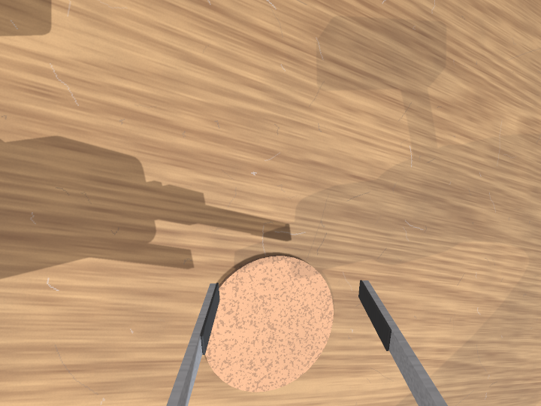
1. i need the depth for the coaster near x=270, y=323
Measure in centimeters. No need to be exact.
18 centimetres
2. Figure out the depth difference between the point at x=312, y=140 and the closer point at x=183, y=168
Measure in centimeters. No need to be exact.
3 centimetres
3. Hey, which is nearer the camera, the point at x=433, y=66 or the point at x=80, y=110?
the point at x=80, y=110
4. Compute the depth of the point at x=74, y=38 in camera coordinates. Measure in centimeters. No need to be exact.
14 centimetres
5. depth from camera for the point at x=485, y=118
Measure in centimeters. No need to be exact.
24 centimetres
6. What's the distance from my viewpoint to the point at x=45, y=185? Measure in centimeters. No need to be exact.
14 centimetres
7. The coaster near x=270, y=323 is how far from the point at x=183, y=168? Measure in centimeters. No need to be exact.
12 centimetres
